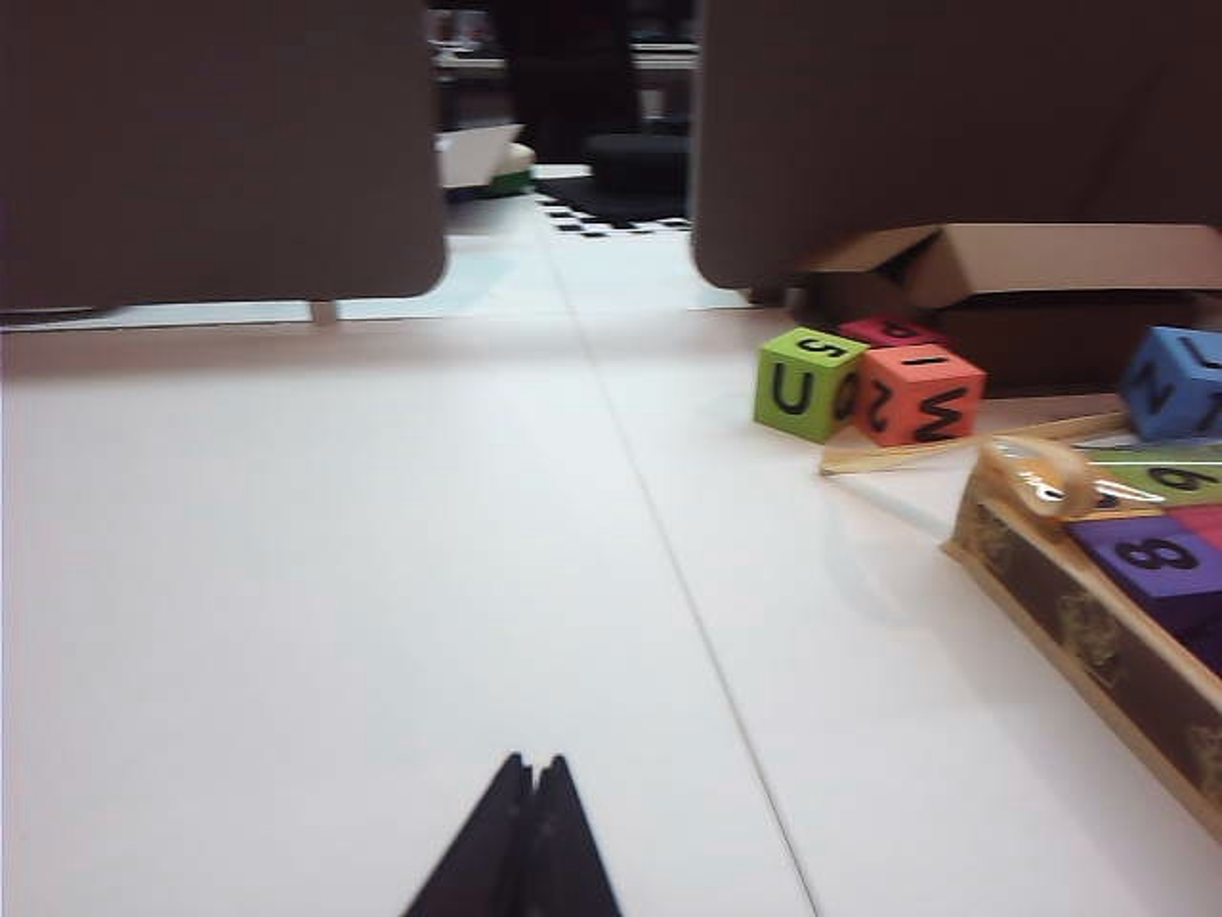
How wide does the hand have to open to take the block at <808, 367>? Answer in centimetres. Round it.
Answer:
About 6 centimetres
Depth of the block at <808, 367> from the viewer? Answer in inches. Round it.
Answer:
About 21 inches
